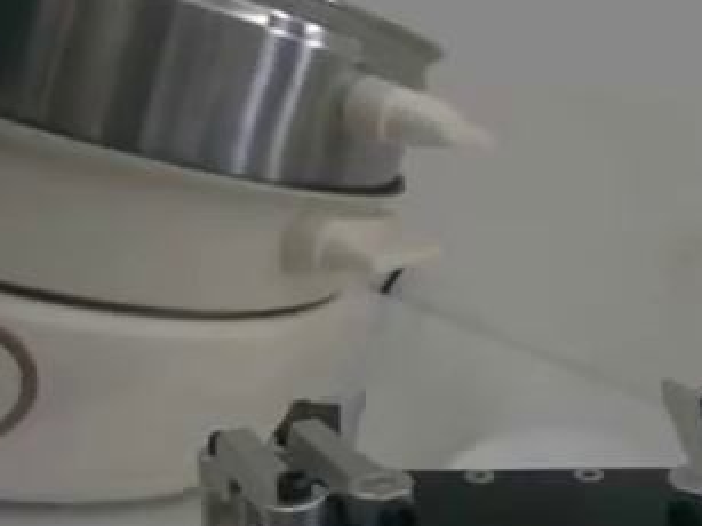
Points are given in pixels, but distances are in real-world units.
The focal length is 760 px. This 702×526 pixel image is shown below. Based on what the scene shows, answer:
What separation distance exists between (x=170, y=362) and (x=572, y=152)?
17.10 inches

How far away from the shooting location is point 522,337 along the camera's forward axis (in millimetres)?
676

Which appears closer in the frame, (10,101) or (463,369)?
(10,101)

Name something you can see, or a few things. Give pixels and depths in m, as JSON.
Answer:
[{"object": "steamer", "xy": [42, 44], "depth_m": 0.258}]

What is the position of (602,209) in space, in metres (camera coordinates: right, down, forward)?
(0.219, -0.046, 0.633)

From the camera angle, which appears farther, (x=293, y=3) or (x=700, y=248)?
(x=700, y=248)

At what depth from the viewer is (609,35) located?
60.2cm

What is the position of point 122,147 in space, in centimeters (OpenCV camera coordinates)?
(-7.6, -4.0, 27.2)

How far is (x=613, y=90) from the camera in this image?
0.610 m

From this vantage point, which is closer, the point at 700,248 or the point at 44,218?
the point at 44,218

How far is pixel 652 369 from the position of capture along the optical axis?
64.2 cm

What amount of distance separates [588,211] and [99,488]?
0.459 metres

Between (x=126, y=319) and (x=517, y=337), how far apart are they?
444mm

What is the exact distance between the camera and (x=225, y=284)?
1.025ft

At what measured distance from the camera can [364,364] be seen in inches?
21.47

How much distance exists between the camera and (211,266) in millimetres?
306

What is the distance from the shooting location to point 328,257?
316mm
